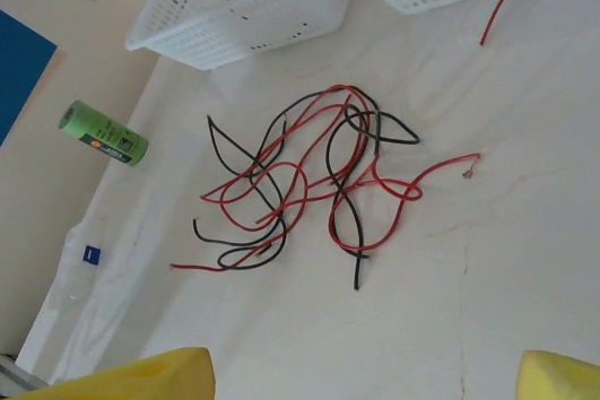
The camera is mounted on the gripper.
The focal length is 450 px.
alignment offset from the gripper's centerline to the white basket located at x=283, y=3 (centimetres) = 8.4 to the left / 6.0 up
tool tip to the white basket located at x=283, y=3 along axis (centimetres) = 43.2
